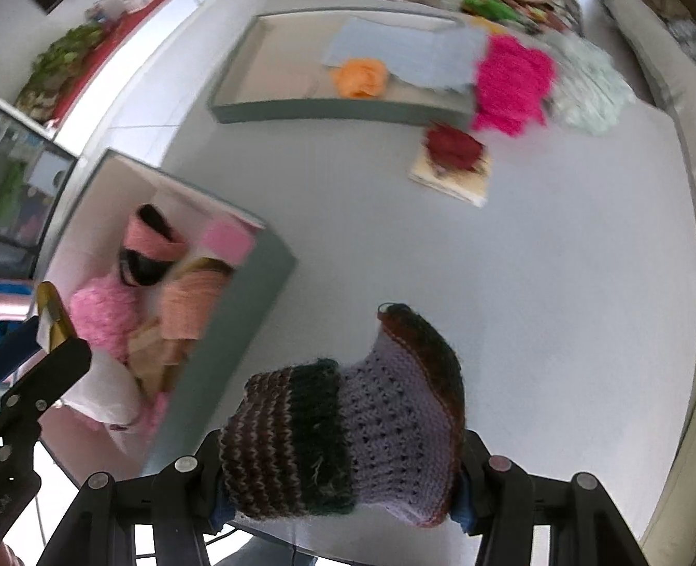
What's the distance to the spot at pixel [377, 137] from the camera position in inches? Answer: Around 12.4 inches
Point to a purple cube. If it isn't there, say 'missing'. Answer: missing
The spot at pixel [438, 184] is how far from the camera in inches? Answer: Around 11.1 inches
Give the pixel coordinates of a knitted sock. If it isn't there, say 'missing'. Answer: [345, 434]
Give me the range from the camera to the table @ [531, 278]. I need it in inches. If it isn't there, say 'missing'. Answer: Around 10.6 inches
